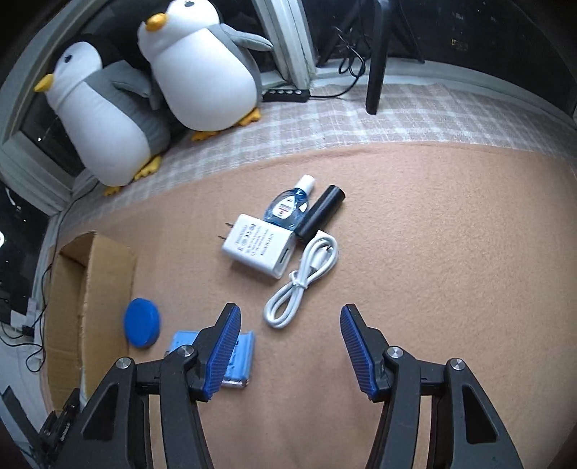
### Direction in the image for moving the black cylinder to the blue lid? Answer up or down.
down

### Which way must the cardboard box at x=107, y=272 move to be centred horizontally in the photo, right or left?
right

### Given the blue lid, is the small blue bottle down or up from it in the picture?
up

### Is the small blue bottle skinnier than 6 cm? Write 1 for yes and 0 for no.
1

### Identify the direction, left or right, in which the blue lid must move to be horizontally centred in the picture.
right

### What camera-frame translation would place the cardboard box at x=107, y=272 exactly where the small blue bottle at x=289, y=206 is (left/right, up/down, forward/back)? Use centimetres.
right: 18.3 cm, up: 5.7 cm, forward: 0.4 cm

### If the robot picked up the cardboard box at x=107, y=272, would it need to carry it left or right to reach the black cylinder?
right

